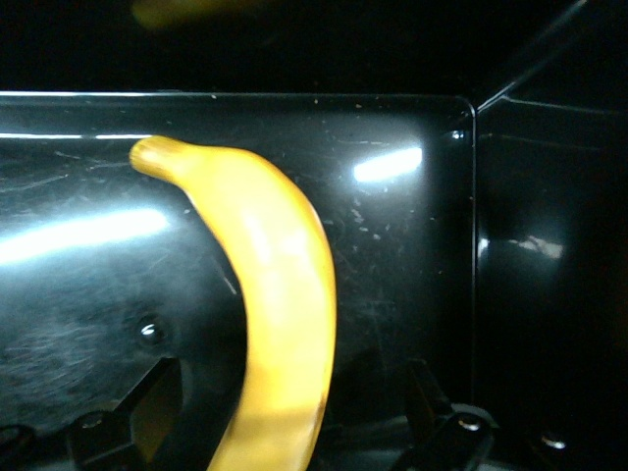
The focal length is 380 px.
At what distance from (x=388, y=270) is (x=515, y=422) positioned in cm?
8.0

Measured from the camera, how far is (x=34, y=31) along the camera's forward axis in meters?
0.127

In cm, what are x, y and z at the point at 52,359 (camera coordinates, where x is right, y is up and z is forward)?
(-11.9, -5.4, 16.9)

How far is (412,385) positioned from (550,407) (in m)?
0.050

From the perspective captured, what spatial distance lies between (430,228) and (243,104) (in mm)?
102

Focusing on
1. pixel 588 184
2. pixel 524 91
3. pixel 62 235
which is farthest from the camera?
pixel 62 235

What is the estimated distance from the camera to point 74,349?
170 millimetres

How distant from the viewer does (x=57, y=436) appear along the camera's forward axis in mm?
106

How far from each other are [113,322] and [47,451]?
7.5cm

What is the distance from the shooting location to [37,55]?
141 millimetres

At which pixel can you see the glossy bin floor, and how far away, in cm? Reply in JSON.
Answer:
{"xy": [402, 255], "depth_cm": 17.6}

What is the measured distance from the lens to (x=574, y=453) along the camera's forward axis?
0.302ft

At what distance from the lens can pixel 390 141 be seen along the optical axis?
17.5cm

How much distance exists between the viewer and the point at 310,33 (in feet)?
0.432

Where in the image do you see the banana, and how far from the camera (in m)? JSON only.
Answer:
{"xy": [280, 294], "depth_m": 0.134}

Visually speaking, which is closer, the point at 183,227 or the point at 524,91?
the point at 524,91

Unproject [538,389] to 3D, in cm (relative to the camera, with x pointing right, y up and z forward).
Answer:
(8.3, -5.6, 14.2)

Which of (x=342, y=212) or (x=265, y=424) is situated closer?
(x=265, y=424)

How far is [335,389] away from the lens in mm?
176
